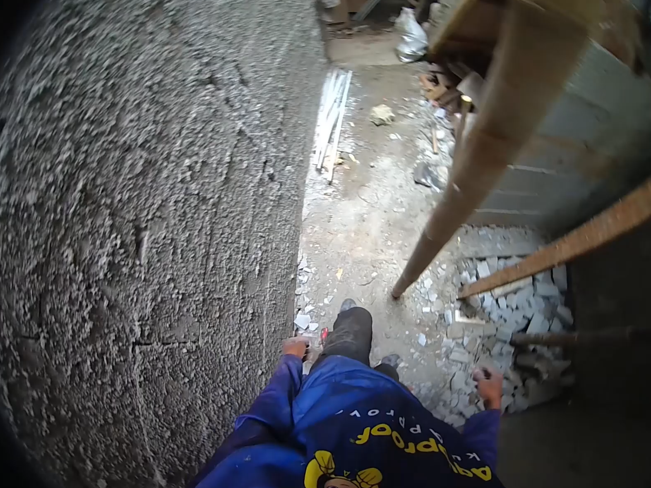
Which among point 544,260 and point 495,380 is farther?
point 544,260

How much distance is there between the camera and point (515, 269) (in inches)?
26.89

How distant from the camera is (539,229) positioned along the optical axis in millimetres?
1302

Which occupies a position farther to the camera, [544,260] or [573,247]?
[544,260]

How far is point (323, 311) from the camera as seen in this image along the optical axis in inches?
55.13

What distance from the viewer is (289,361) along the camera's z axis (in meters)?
0.559

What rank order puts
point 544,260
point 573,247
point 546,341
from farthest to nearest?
point 546,341, point 544,260, point 573,247

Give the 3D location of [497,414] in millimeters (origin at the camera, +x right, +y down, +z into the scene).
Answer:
(383, 402, 387)

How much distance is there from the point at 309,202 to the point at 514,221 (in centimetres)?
130.3

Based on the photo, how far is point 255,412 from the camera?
0.372 metres

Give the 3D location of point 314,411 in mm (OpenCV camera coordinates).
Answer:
(-25, 269, 347)

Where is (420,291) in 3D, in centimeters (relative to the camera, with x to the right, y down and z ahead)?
(53.6, 27.4, 135.5)

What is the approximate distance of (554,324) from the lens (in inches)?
47.76

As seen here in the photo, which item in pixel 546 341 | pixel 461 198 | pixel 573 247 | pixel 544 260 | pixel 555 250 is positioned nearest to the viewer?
pixel 461 198

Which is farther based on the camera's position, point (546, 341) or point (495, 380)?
point (546, 341)

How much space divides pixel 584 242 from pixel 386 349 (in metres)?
1.196

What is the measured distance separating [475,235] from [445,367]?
2.736 feet

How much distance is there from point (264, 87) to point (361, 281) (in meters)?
1.101

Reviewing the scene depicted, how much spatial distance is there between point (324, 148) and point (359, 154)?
246 millimetres

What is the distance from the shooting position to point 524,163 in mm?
723

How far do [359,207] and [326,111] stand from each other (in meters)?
0.872

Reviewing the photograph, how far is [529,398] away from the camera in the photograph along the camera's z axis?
107.8cm

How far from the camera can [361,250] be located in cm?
148.5
